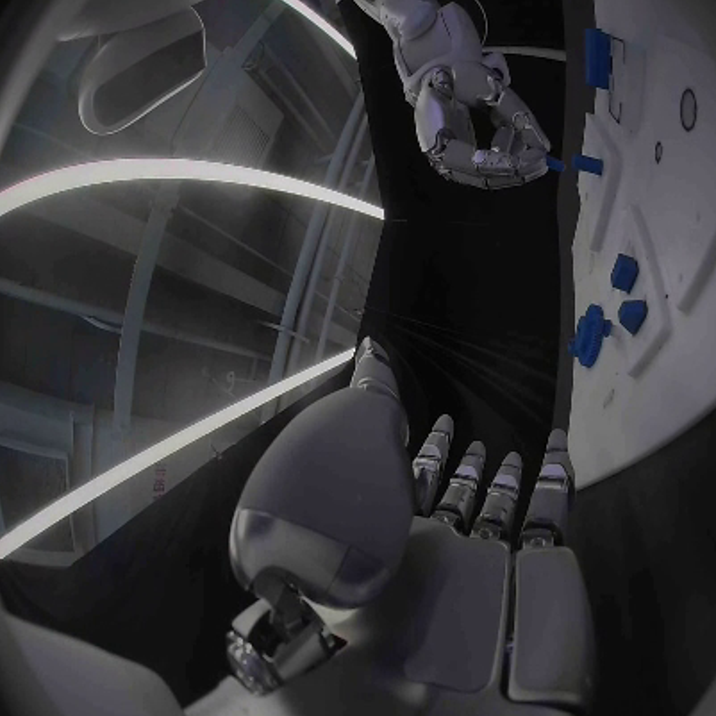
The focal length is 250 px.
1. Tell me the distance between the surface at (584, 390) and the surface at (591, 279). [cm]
The distance is about 11.1 centimeters.
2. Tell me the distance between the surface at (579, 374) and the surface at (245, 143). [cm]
The distance is about 303.2 centimeters.
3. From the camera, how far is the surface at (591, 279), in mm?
About 196 millimeters.
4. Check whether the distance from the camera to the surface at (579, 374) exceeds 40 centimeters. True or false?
False
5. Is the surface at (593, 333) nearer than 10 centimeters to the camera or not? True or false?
False
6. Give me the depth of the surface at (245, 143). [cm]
Roughly 209.7 centimeters from the viewpoint.
